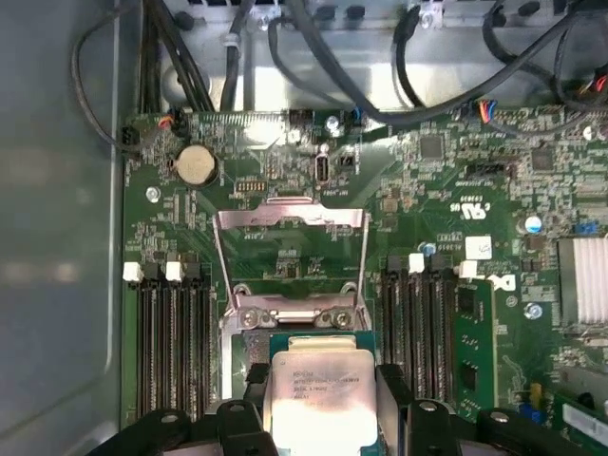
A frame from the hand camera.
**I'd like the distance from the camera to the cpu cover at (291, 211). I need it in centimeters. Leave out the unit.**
19.4

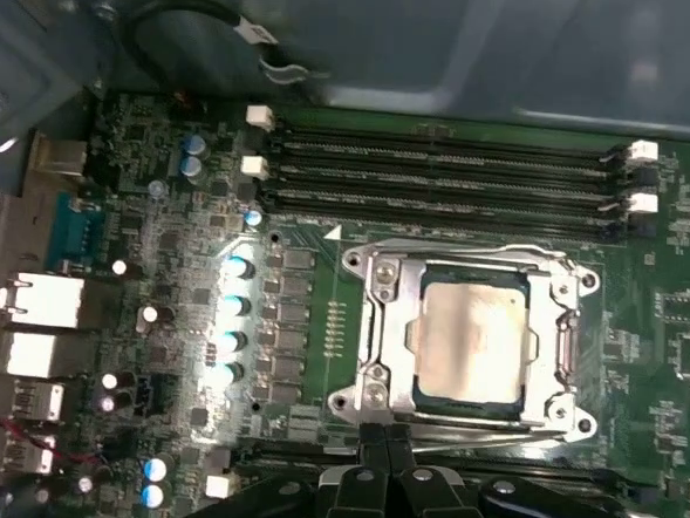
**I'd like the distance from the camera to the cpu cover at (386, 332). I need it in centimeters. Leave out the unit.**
17.6

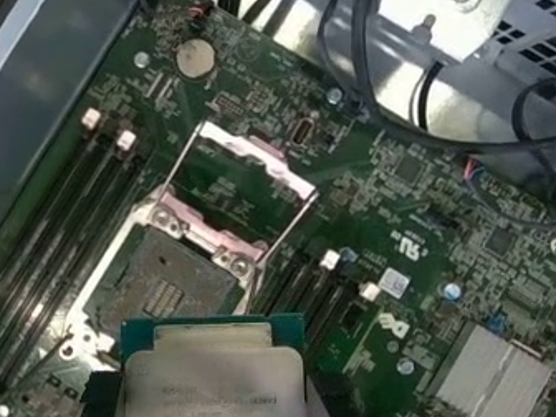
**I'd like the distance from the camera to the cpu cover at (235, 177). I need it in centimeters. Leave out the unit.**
33.6

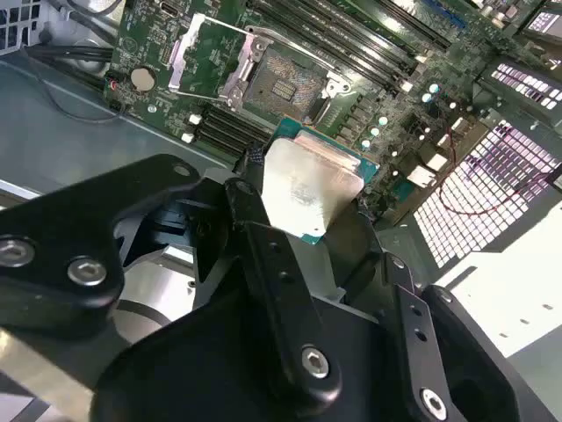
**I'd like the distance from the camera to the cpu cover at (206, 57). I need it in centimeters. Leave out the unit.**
29.5

